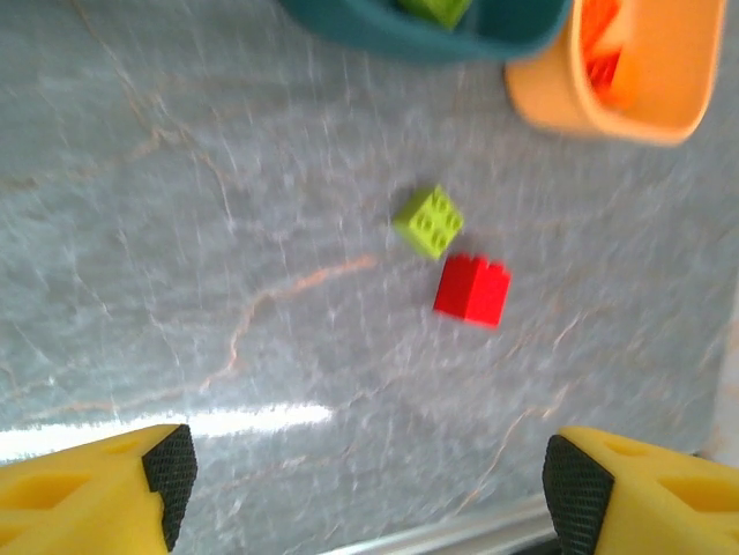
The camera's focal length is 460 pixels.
| distance from fingertips to the green brick at (430,220) | 8 inches |
| the red lego at (473,288) distance from fingertips | 8 inches |
